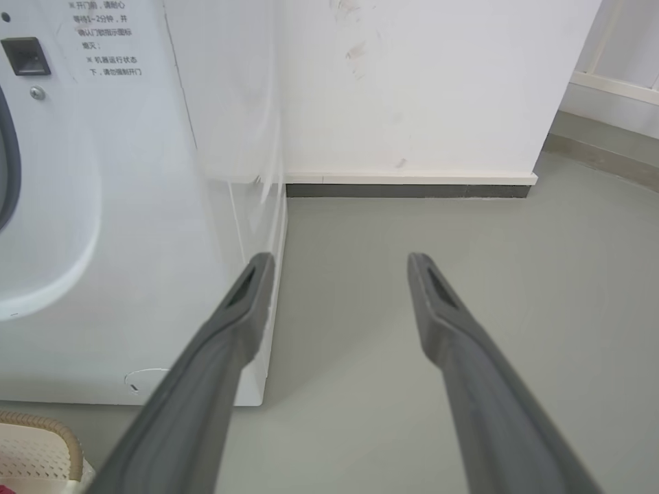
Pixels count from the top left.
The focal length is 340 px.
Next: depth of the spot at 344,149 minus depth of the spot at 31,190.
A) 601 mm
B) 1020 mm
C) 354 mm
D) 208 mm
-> A)
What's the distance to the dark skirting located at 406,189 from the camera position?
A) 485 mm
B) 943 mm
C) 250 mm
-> B)
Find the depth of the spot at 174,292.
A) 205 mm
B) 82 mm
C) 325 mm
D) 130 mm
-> C)
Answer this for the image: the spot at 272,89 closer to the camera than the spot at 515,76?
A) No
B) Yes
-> B)
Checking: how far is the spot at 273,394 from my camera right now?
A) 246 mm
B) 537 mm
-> B)
